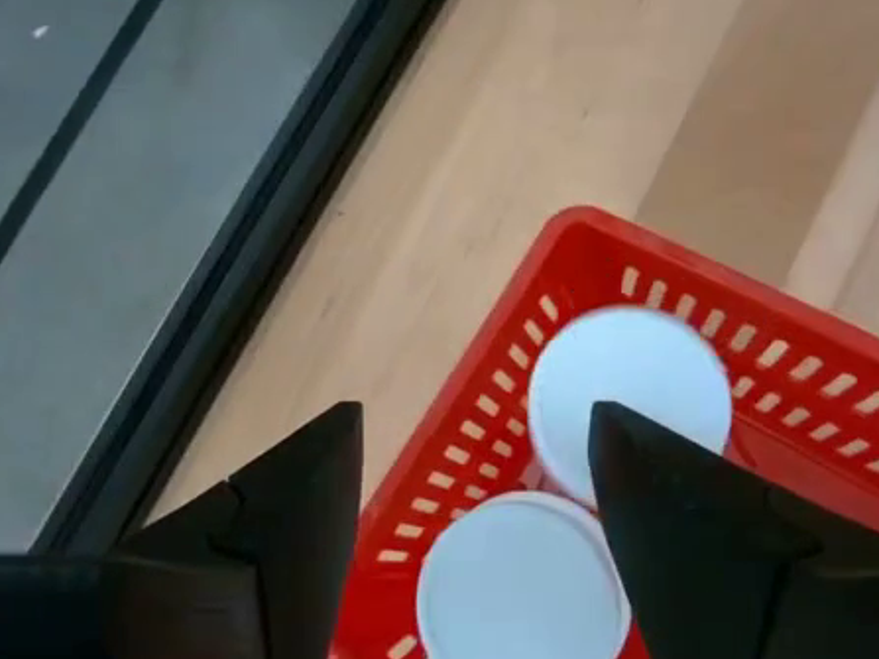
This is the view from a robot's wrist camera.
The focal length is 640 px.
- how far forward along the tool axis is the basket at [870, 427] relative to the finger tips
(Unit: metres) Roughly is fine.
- about 0.02 metres
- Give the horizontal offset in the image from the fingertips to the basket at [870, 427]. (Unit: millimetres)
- right: 85 millimetres
